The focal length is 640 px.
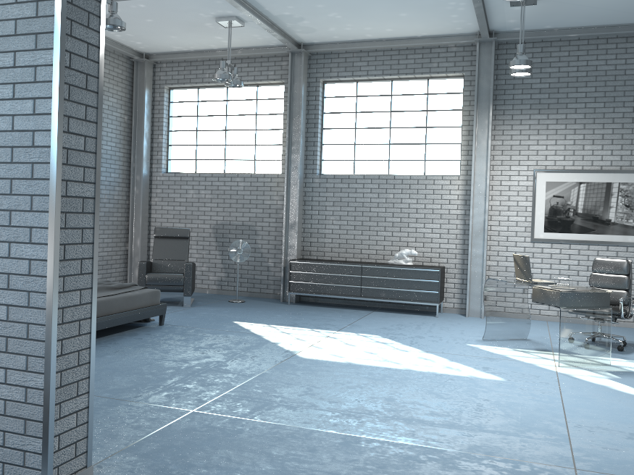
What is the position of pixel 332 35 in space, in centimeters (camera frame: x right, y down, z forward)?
(22, -296, 935)

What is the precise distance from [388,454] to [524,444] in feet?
2.92

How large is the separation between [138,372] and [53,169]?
285cm

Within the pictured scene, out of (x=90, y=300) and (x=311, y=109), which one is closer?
(x=90, y=300)

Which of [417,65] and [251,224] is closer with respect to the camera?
[417,65]

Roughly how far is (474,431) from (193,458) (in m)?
1.79

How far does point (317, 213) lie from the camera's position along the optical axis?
10.1 m

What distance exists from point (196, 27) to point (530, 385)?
6675 millimetres

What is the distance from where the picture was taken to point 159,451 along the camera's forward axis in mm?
3531

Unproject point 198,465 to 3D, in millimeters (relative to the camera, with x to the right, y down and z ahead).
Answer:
(-617, 1193, 3354)

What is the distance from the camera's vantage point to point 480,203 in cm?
911

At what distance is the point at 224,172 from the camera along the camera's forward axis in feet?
35.4

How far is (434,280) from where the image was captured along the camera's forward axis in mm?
9006

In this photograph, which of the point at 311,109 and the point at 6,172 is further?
the point at 311,109

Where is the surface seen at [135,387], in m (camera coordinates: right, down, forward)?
(-1.36, 1.12, 4.78)

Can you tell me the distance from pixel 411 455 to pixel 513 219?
6.15 metres

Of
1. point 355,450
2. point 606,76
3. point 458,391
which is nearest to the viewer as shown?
point 355,450

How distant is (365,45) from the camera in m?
9.59

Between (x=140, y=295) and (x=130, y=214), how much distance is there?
406 centimetres

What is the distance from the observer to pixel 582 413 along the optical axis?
15.2ft

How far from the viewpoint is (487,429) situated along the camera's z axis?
4167 mm

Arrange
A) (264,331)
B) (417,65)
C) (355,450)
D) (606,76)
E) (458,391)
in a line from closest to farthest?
(355,450) → (458,391) → (264,331) → (606,76) → (417,65)

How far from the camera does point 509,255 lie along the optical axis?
9212 millimetres
